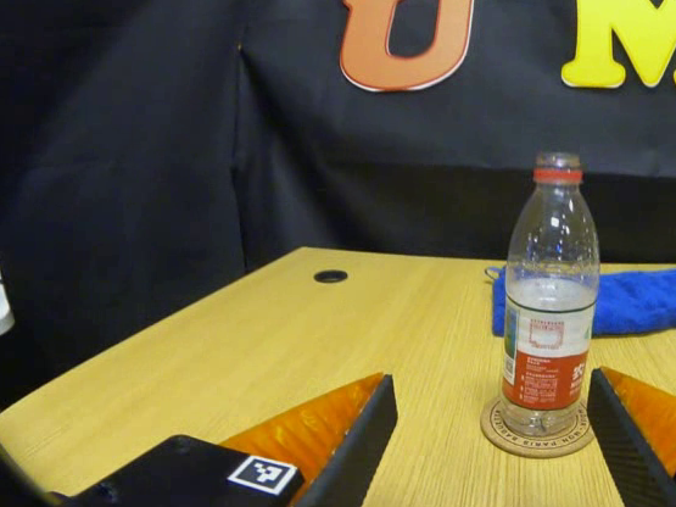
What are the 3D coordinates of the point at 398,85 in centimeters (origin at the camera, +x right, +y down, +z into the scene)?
(8.4, -31.7, 59.8)

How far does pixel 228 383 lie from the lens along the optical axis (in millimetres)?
327

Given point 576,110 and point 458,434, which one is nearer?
point 458,434

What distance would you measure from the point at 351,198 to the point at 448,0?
0.432 meters

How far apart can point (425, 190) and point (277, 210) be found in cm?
33.5

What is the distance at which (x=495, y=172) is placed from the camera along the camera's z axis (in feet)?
1.769

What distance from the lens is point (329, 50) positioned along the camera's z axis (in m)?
0.658

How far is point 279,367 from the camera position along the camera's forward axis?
350 millimetres

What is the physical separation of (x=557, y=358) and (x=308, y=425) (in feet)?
0.482

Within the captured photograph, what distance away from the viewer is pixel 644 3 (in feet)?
1.097

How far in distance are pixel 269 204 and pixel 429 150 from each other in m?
0.376

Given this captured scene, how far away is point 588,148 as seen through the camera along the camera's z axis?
1.479 ft

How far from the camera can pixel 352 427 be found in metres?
0.113

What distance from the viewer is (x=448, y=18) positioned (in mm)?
524

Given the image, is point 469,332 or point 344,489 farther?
point 469,332

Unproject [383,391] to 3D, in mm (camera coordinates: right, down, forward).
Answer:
(13, 57, 136)

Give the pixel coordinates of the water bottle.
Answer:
(549, 297)

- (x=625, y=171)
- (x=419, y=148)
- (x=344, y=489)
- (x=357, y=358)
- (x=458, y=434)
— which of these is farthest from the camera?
(x=419, y=148)
